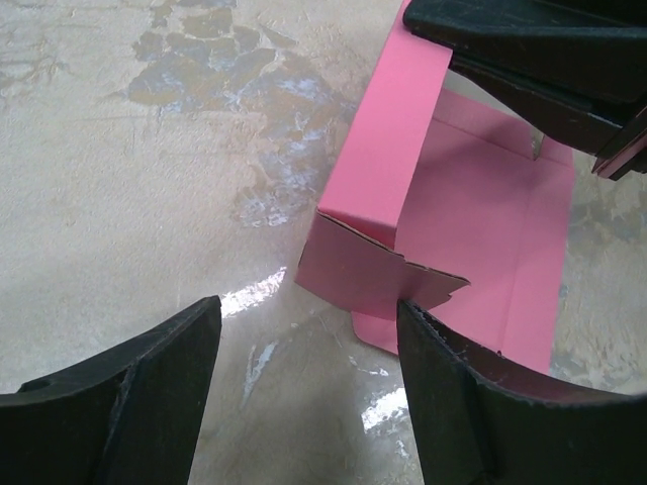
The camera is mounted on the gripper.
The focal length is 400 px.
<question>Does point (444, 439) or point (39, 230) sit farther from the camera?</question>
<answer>point (39, 230)</answer>
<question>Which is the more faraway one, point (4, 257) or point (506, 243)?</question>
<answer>point (506, 243)</answer>
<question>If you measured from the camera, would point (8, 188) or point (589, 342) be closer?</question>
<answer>point (8, 188)</answer>
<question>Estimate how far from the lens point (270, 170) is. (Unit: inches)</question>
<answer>7.8</answer>
